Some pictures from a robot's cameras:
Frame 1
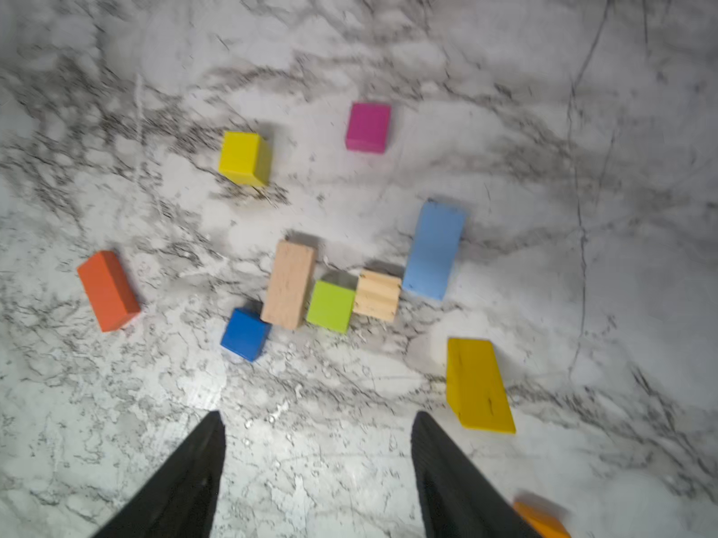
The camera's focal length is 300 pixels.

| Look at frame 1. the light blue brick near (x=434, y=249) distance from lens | 216 mm. |
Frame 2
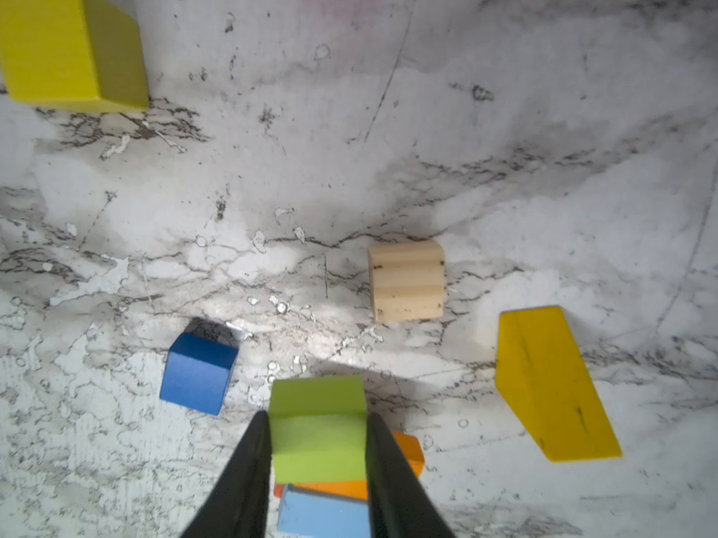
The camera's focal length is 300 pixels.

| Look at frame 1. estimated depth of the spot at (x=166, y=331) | 240 mm. |
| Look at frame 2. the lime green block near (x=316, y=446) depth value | 93 mm. |
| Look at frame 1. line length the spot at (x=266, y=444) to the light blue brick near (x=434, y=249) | 187 mm. |
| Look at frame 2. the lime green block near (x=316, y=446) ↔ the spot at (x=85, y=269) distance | 132 mm. |
